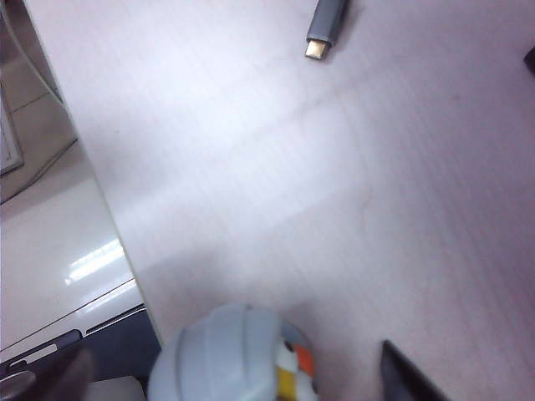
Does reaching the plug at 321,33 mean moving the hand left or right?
Right
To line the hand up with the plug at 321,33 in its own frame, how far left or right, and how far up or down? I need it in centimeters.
2.7 cm right, 5.8 cm up
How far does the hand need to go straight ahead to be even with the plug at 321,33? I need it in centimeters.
10.9 cm
